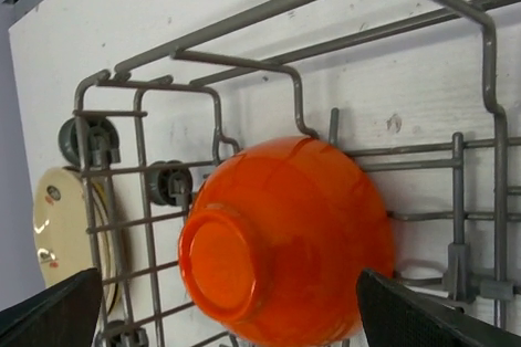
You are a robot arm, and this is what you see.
Do you know how far the fingertips are from the orange bowl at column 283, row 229?
[A] 24.0cm [B] 7.2cm [C] 4.0cm [D] 13.2cm

C

Estimate the camera's range to the round beige plate at column 62, row 243.
[A] 44.6cm [B] 85.4cm [C] 12.1cm [D] 23.3cm

A

Figure out whether the round beige plate at column 62, row 243 lies left or right of the hand.
[A] left [B] right

A

